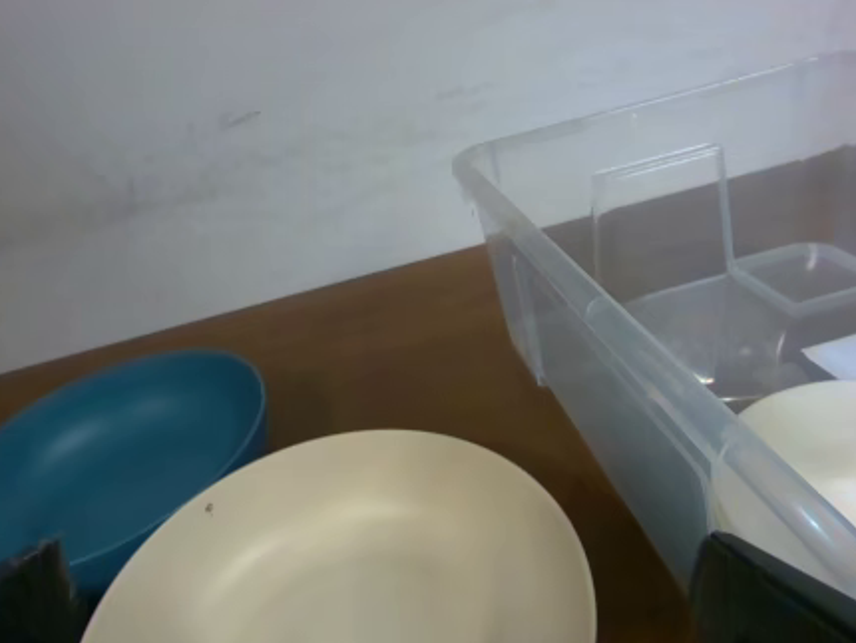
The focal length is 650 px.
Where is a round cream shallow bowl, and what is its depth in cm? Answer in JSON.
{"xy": [369, 574], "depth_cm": 31.3}
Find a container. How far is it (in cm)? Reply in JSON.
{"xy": [767, 214], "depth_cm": 46.3}
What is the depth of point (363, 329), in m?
0.54
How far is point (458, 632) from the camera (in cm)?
27.6
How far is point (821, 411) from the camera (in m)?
0.25
